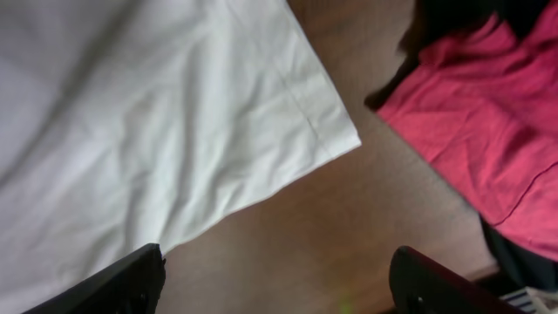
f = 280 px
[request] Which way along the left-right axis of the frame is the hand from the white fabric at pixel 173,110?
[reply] right
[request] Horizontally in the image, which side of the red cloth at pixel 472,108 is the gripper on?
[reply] left
